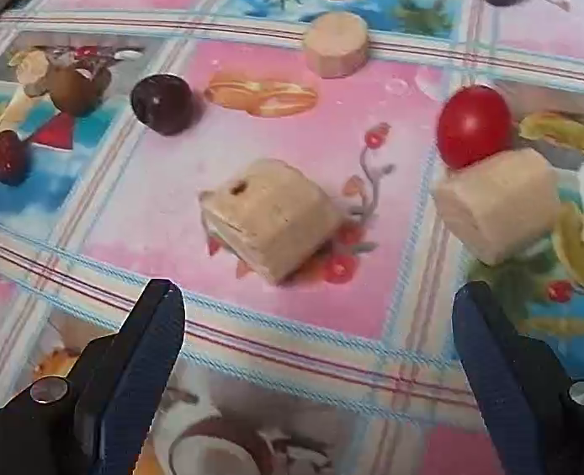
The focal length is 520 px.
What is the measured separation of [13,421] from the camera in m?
0.070

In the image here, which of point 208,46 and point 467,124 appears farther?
point 208,46

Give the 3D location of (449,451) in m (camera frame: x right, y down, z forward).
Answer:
(0.047, 0.067, 0.144)

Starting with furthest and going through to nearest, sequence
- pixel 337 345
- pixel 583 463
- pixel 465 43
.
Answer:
pixel 465 43 → pixel 337 345 → pixel 583 463

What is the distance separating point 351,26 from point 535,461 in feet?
0.646

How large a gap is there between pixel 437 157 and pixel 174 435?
14.1cm

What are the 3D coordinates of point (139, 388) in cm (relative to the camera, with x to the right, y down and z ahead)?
(-2.8, 2.8, 9.0)

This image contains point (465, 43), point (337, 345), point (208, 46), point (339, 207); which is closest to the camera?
point (337, 345)

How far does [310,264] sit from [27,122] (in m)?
0.174

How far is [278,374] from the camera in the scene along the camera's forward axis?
16.6cm

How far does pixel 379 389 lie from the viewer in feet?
0.518

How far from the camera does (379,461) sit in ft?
0.481

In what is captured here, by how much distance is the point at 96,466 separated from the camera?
0.230 feet

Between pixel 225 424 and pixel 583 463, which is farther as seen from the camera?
pixel 225 424

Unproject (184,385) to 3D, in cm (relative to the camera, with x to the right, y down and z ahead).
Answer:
(-3.6, 5.1, 16.8)

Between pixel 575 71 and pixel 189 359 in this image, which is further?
pixel 575 71

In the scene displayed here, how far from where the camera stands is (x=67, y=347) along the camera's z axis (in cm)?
18.1

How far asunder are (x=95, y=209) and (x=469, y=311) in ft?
0.534

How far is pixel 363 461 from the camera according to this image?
148 millimetres

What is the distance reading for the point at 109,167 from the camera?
8.65 inches

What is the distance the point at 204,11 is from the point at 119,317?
17.5 cm

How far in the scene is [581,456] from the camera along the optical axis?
0.064m

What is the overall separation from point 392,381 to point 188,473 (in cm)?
7.2
